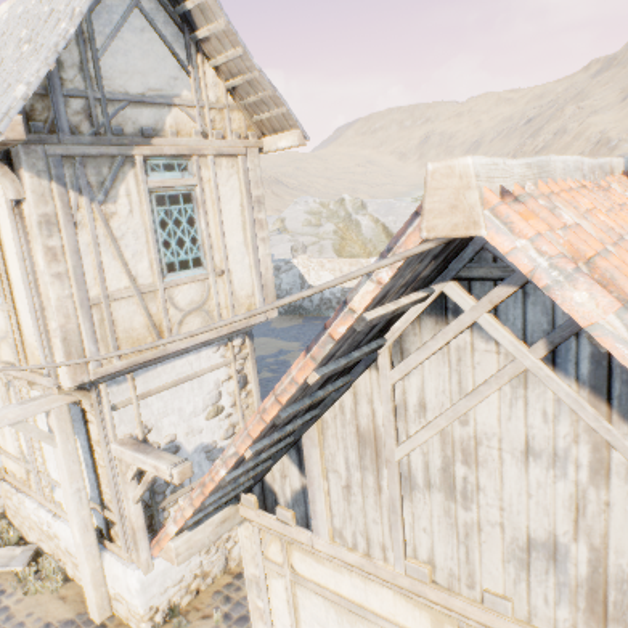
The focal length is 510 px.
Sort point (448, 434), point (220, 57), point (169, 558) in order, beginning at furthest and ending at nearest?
point (220, 57) > point (169, 558) > point (448, 434)

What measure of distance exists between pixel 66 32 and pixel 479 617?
6.69 meters

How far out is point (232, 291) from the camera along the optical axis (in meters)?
8.52

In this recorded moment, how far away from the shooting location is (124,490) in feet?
23.6

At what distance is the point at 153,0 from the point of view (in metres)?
7.24

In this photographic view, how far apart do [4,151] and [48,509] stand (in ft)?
21.6

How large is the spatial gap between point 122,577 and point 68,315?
4058 mm

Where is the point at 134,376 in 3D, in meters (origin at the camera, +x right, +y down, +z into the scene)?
(-2.65, 0.92, 7.40)

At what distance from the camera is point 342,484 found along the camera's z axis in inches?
165

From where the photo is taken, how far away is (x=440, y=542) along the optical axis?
3726mm

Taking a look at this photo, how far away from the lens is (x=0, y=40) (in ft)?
25.0

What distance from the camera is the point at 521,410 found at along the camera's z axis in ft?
10.3

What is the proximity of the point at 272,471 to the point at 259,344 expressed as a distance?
61.2 feet

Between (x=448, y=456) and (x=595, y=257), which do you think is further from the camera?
(x=448, y=456)

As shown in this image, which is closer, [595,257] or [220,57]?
[595,257]

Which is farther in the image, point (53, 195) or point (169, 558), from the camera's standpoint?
point (53, 195)

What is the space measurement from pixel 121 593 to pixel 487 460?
6739 mm

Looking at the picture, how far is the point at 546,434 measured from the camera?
3082 mm

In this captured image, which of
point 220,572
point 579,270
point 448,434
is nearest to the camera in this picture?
point 579,270

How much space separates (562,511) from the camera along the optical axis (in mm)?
3125

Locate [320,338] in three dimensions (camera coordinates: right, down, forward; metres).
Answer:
(0.03, 0.14, 2.86)

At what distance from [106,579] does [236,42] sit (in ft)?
27.7

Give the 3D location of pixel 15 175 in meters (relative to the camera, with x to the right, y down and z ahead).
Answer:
(-3.53, -1.62, 5.87)
